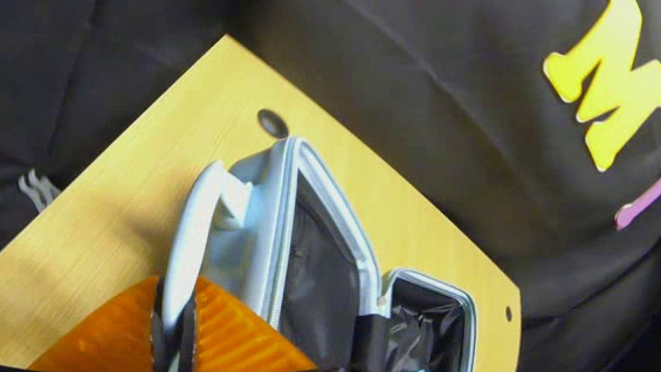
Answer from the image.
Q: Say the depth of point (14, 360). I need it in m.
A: Somewhere near 0.131 m.
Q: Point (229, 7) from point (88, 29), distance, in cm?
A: 23.3 cm or so.
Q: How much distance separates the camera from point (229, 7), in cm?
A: Around 48.6 cm.
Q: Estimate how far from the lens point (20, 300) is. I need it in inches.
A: Somewhere near 6.0 in.
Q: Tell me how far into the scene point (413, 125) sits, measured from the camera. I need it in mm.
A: It's about 617 mm away.
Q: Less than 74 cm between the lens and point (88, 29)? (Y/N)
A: Y
